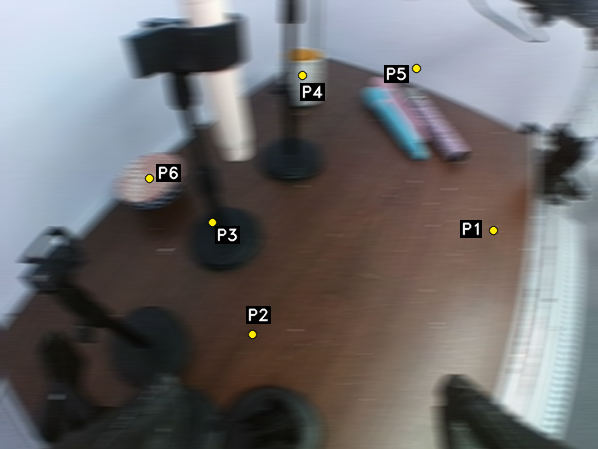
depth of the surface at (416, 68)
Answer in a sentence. The camera is 79.6 centimetres from the surface at (416, 68).
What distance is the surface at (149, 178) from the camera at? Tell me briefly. About 51.9 centimetres from the camera.
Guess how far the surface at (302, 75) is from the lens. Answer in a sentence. The surface at (302, 75) sits about 59.0 centimetres away.
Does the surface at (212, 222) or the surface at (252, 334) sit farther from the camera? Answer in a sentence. The surface at (212, 222) is deeper.
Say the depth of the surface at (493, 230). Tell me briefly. Close to 49.0 centimetres.
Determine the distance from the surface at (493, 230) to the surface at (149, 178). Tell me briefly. Best guess: 62.4 centimetres.
